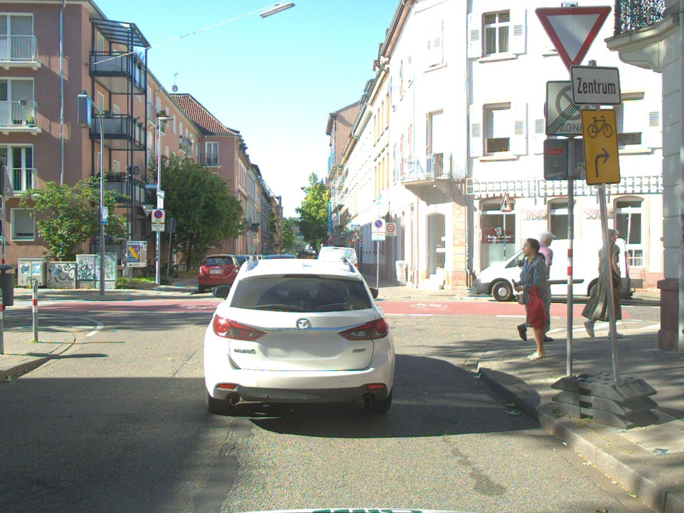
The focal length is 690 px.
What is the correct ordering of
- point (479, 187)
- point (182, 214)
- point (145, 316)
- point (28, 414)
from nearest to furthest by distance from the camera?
1. point (28, 414)
2. point (145, 316)
3. point (479, 187)
4. point (182, 214)

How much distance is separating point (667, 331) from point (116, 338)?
8.70 m

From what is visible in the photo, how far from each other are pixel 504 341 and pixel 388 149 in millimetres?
29356

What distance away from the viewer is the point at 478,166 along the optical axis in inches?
1088

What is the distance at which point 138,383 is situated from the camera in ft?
26.9

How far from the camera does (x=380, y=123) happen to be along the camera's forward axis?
43.7 meters

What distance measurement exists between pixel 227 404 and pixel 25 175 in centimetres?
2907

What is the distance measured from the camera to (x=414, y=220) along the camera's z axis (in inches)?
1262

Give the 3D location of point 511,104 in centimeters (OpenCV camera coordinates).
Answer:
(668, -571, 2726)

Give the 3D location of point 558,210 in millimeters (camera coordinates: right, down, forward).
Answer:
(8349, -1718, 26812)

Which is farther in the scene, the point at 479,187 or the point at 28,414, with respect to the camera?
the point at 479,187

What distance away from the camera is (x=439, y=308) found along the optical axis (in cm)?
1825

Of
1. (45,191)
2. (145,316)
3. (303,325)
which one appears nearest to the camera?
(303,325)

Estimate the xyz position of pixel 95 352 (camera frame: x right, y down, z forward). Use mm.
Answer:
(-3722, 1382, 10362)

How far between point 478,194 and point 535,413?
21.5 meters

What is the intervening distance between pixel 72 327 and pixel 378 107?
1362 inches

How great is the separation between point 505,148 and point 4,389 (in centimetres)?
2830

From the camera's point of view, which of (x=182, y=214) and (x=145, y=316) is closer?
(x=145, y=316)

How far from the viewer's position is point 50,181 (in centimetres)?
3087

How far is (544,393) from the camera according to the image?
7.36 meters

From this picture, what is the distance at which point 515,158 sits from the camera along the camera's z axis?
2708cm

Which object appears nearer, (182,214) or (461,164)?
(461,164)

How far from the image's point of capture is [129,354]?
10171 mm
